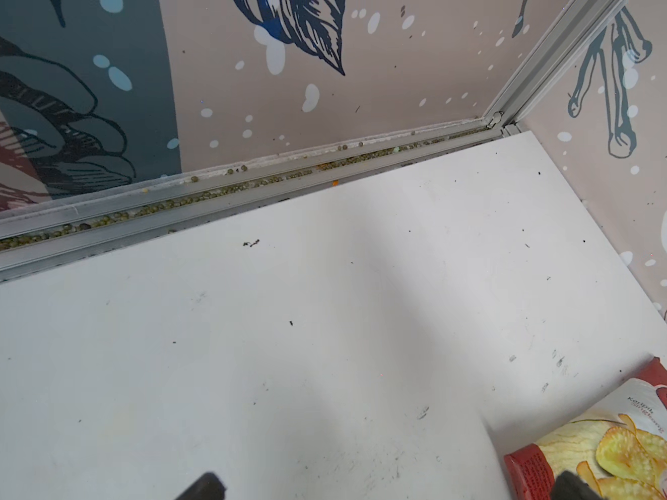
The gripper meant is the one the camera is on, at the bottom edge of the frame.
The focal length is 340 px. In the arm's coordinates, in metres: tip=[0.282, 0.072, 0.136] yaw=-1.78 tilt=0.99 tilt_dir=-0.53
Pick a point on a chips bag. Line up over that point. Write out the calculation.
Chips bag: pixel (644, 447)
Where the gripper would land: (285, 480)
Offset right in the picture ~ 0.273 m
Offset up in the picture ~ 0.018 m
Picture right, in the arm's axes = (cos(yaw), sin(yaw)) = (cos(-1.78), sin(-1.78)) = (-0.208, -0.978)
Picture up, in the arm's axes = (-sin(yaw), cos(yaw)) = (0.978, -0.208)
Move = offset right * picture right + offset up * picture up = 0.273 * (-0.208, -0.978) + 0.018 * (0.978, -0.208) = (-0.039, -0.271) m
Target = tip + move = (0.282, 0.072) + (-0.039, -0.271) = (0.243, -0.199) m
Distance to move = sqrt((-0.039)**2 + (-0.271)**2) = 0.274 m
Lined up already (within 0.02 m)? 0.274 >= 0.02, so no
